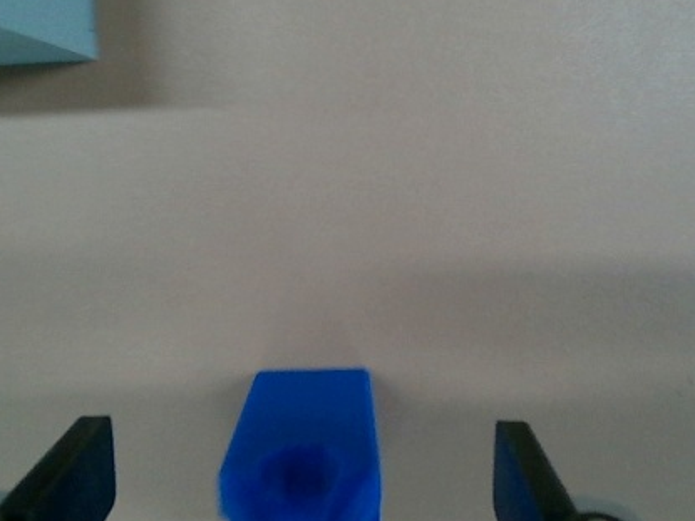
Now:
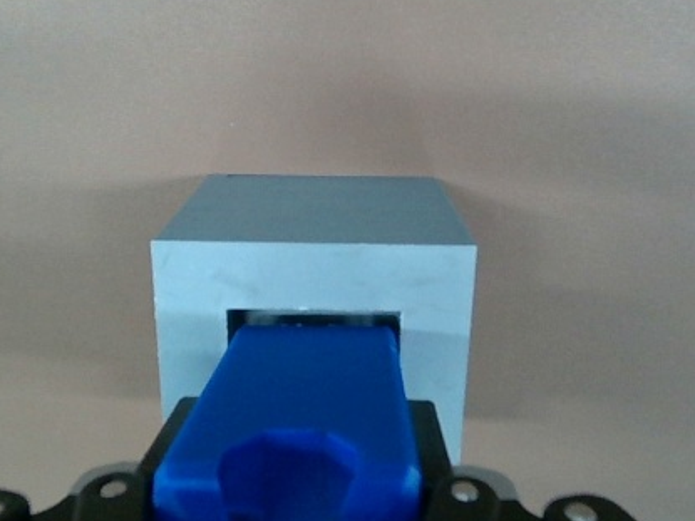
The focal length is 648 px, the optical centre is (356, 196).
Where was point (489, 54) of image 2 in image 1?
out of view
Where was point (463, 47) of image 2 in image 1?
out of view
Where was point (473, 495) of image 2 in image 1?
on the gripper
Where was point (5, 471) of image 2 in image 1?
out of view
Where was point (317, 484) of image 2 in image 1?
moved
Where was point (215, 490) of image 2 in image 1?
on the gripper
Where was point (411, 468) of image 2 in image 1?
on the gripper
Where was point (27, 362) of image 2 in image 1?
out of view
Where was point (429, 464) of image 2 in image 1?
on the gripper
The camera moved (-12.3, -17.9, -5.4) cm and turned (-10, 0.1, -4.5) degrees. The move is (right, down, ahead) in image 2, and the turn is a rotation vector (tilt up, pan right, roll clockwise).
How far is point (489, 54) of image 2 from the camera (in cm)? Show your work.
Match in image 1: out of view, so can't triangulate
Estimated depth ≈ 24.6 cm
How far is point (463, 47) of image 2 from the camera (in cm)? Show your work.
Match in image 1: out of view, so can't triangulate
Estimated depth ≈ 24.5 cm
